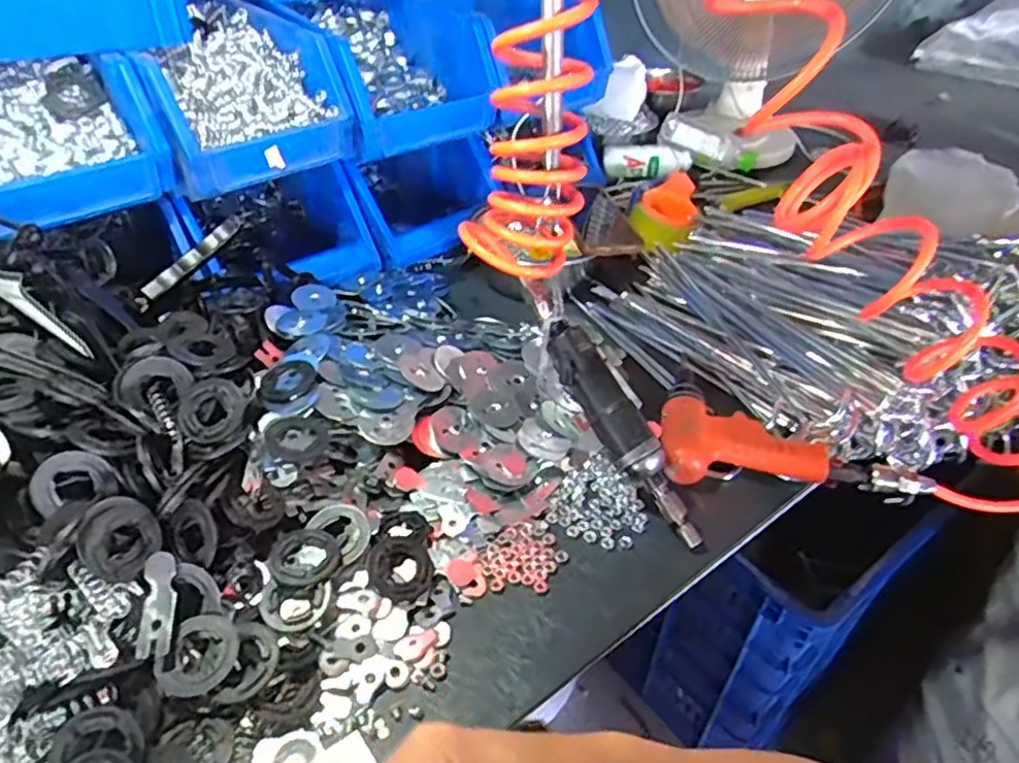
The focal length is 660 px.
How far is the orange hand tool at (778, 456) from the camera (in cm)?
58.7
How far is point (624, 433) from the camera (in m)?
0.524
